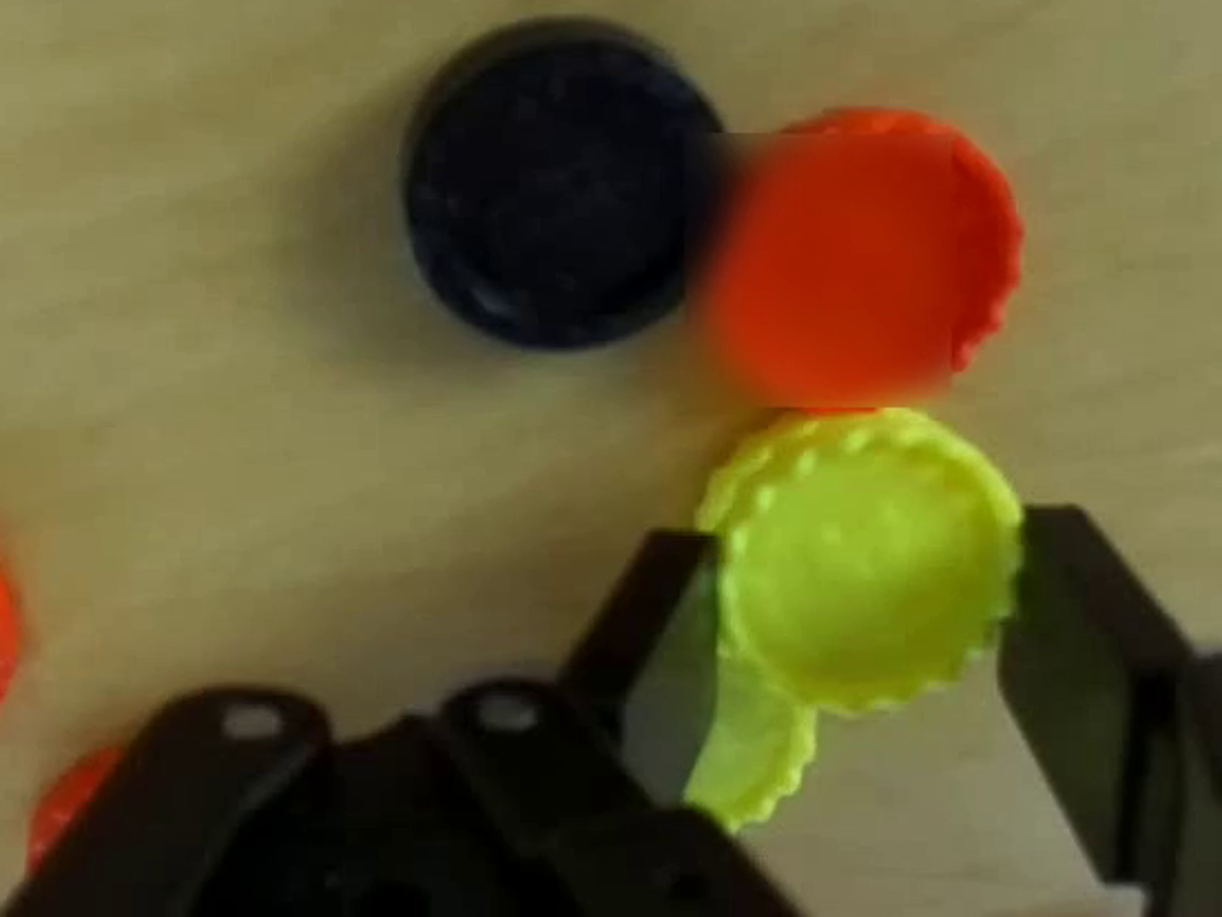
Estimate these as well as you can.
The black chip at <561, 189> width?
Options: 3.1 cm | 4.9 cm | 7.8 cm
3.1 cm
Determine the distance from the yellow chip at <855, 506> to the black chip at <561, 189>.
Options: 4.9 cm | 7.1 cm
4.9 cm
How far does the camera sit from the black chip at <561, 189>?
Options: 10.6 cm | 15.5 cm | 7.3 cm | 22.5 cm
15.5 cm
